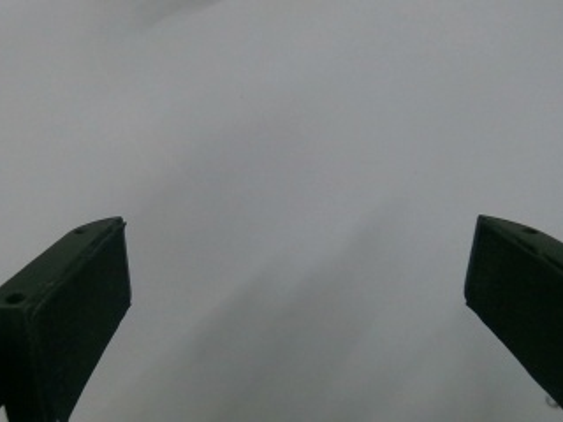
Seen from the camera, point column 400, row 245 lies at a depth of 0.145 m.
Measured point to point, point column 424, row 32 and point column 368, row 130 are 0.071 m apart.
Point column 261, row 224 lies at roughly 0.154 m from the camera.
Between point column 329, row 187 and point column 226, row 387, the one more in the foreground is point column 226, row 387.
